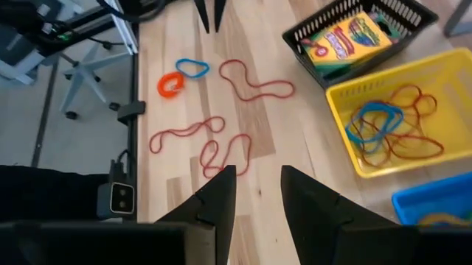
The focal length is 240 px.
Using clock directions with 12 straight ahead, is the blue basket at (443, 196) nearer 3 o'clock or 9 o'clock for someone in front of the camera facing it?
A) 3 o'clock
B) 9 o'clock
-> B)
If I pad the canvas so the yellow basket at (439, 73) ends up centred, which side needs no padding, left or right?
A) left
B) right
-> A)
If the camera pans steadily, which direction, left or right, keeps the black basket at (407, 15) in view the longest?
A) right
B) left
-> A)
